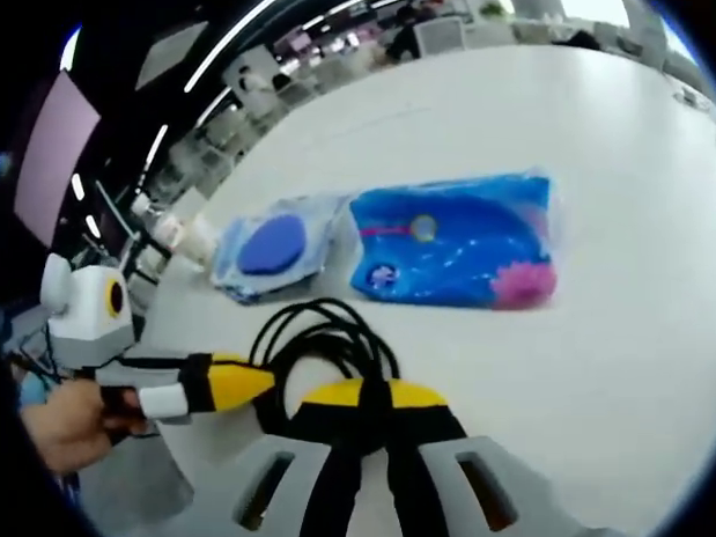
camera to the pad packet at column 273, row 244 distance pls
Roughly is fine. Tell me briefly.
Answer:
The depth is 10 inches.
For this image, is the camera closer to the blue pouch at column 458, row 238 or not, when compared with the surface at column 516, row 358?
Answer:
no
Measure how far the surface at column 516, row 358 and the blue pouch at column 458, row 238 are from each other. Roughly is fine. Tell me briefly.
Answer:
It comes to 3 inches.
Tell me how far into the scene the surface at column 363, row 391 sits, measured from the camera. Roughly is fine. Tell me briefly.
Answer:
That's 4 inches.
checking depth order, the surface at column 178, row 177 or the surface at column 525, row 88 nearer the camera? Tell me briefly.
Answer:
The surface at column 525, row 88, I think.
